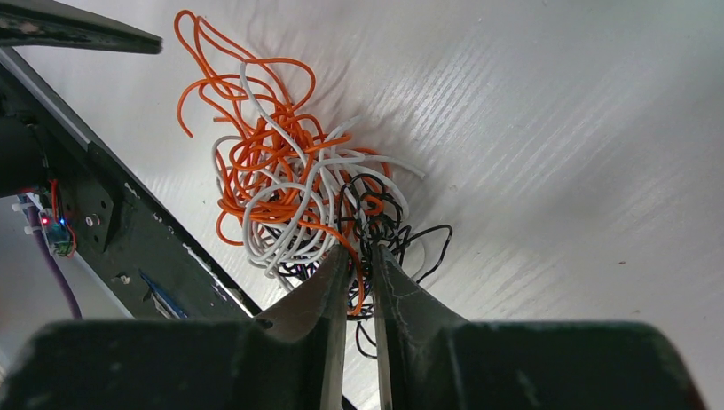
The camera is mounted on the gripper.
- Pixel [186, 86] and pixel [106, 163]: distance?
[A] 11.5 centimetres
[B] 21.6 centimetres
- [A]
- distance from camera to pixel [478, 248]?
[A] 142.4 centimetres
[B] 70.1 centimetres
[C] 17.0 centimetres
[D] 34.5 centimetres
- [C]
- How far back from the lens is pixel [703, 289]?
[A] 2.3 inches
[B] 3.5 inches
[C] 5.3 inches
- [C]
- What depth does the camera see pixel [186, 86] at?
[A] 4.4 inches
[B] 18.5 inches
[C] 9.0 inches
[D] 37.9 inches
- [C]
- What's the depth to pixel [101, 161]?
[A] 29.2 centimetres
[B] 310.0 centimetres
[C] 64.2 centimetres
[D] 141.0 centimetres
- [A]
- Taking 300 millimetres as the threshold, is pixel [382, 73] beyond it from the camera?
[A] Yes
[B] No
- [B]
